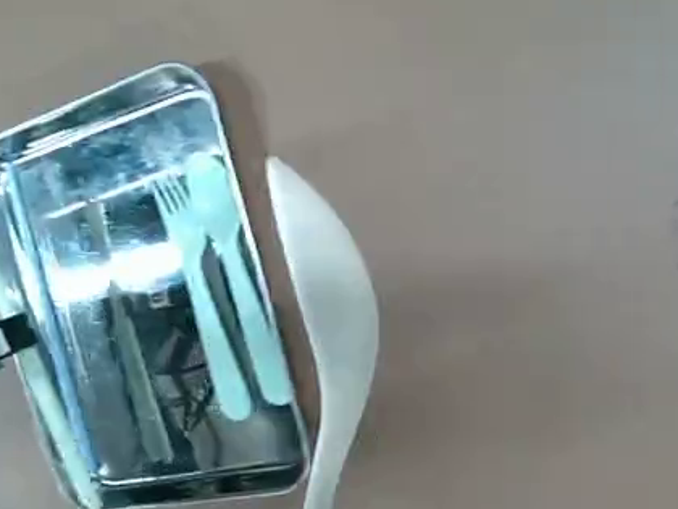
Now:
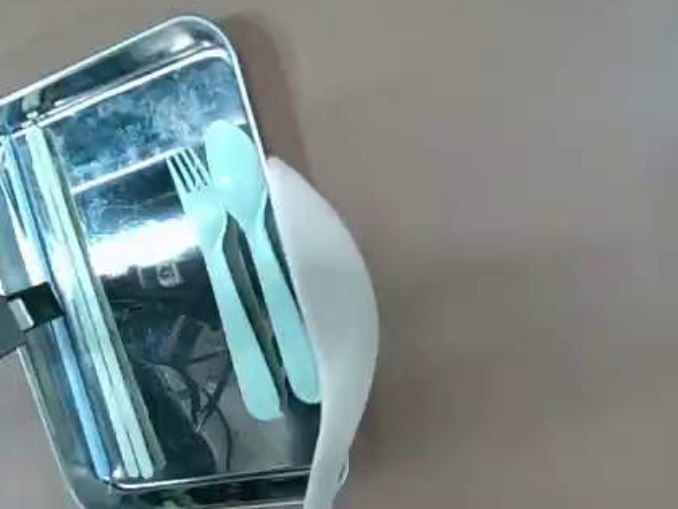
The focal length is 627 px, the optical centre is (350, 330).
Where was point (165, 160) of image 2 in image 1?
[150, 186]
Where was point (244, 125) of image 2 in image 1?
[220, 156]
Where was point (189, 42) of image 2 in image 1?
[173, 85]
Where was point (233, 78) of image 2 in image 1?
[211, 115]
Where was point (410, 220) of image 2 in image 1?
[366, 242]
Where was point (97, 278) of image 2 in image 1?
[92, 295]
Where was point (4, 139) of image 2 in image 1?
[7, 166]
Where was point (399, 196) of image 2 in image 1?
[356, 221]
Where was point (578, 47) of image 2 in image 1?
[507, 95]
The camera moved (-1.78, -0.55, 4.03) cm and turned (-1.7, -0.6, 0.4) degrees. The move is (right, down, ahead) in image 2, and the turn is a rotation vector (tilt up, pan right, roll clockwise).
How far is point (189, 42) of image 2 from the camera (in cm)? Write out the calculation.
In image 1: (173, 85)
Lens distortion: small
Without the rotation = (173, 85) rotated by (1.7, 0.6, -0.4) degrees = (176, 65)
Shift in y = 65 - 42 = 23 px
Pixels from centre = 65 - 330 = -265 px
Depth = (focal length × move down - pixels from centre × move ahead) / shift = (627 × (-0.55) - (-265) × 4.03) / 23 = (-344.85 - (-1067.95)) / 23 = 723.1 / 23 = 31.4 cm
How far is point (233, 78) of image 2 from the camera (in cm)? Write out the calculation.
In image 1: (211, 115)
Lens distortion: small
Without the rotation = (211, 115) rotated by (1.7, 0.6, -0.4) degrees = (215, 95)
Shift in x = 215 - 233 = -18 px
Pixels from centre = 215 - 350 = -135 px
Depth = (focal length × move right - pixels from centre × move ahead) / shift = (627 × (-1.78) - (-135) × 4.03) / (-18) = (-1116.06 - (-544.05)) / (-18) = -572.01 / (-18) = 31.8 cm
